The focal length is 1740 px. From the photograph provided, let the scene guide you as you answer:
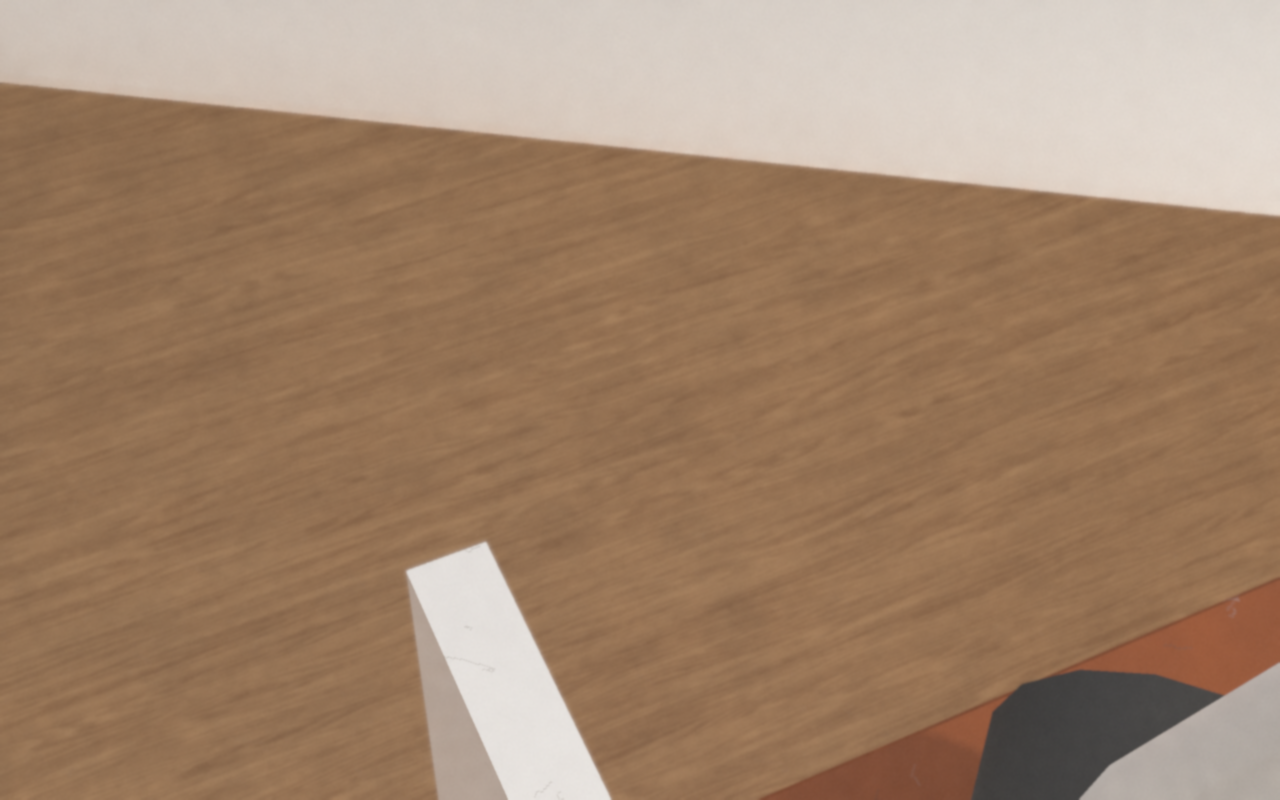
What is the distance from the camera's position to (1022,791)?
1.455 ft

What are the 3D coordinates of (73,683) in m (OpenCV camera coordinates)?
(-0.456, 0.228, 1.403)

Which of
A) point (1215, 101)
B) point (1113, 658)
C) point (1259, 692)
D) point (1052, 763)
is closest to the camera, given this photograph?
point (1215, 101)

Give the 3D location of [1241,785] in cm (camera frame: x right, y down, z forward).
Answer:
(12.5, 8.0, 36.3)

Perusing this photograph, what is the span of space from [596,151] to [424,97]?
154.0cm

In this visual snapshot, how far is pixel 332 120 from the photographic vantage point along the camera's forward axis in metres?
1.81

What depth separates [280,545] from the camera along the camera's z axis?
1.49 metres

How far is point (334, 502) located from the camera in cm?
151.9

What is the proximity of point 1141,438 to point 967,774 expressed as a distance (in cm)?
106.1

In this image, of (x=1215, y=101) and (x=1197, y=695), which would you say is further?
(x=1197, y=695)

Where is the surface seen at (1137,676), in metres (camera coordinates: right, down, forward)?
(0.128, 0.071, 0.448)

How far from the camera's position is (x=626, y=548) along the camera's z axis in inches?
58.98

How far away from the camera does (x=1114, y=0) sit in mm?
216

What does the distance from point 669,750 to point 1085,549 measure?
413 millimetres

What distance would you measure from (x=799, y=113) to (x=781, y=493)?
130.3 cm

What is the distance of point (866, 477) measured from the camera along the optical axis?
1.55 meters

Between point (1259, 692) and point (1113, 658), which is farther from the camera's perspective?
point (1113, 658)

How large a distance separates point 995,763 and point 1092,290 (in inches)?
51.19

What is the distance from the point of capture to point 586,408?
1.59m

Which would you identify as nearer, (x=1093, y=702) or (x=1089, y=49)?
(x=1089, y=49)

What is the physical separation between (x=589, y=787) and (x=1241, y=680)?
0.33 m

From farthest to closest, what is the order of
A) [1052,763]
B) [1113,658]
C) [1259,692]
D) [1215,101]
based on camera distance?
[1113,658] → [1052,763] → [1259,692] → [1215,101]

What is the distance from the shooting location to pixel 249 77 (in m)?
0.28
